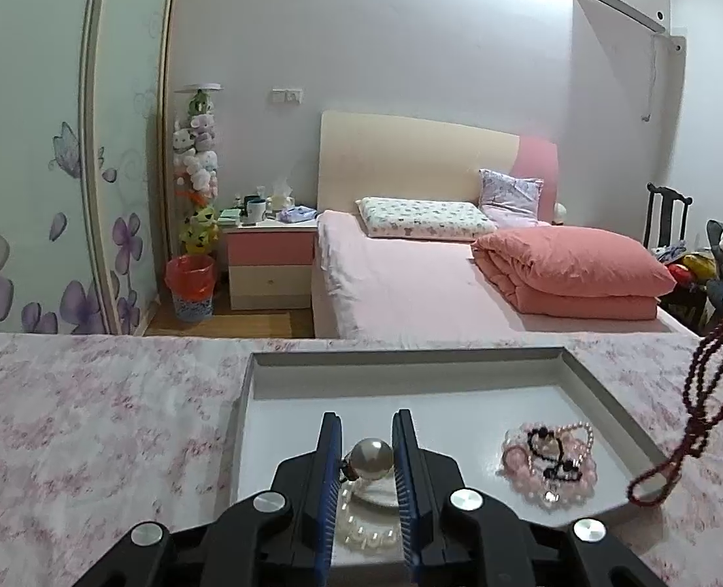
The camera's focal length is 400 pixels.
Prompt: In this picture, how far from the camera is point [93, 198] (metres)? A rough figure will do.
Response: 1.23 metres

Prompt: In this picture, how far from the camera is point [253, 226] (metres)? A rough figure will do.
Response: 1.93 metres

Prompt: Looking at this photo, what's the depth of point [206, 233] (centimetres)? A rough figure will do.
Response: 198 centimetres

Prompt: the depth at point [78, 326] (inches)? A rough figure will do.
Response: 47 inches

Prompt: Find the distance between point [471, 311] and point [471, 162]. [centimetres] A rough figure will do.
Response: 129 centimetres

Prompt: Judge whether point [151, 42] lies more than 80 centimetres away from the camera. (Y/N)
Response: Y

